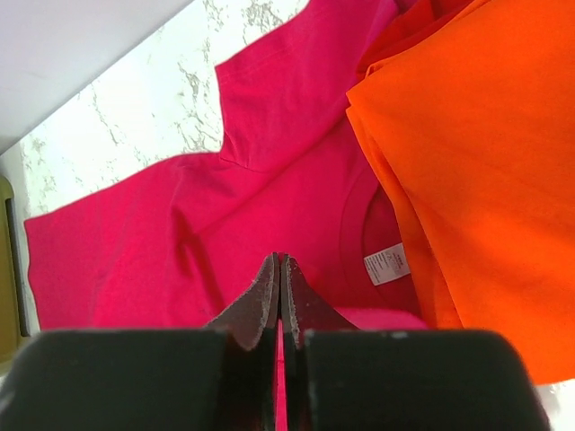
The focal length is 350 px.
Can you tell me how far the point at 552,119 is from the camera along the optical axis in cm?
16.9

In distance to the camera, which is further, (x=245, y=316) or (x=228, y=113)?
(x=228, y=113)

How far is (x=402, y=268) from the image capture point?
270 millimetres

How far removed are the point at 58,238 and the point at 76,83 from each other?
0.227 meters

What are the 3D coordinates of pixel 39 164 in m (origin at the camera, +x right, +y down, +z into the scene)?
(-0.389, -0.081, 0.547)

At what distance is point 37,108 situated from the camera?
50.4cm

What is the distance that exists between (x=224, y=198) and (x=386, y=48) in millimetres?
192

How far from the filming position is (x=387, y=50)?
0.222m

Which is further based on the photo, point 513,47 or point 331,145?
point 331,145

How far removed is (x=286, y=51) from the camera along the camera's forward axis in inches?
12.19

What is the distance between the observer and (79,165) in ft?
1.612

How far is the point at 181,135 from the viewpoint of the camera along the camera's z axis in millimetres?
389

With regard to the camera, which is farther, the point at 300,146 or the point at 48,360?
the point at 300,146

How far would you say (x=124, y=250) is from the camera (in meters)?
0.442

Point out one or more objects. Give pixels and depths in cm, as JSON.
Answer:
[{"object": "white neck label", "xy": [386, 264], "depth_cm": 27.6}]

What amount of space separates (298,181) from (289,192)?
0.013 m

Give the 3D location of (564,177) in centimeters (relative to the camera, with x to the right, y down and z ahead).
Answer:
(13.3, -1.9, 16.6)

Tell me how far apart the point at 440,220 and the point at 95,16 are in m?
0.396
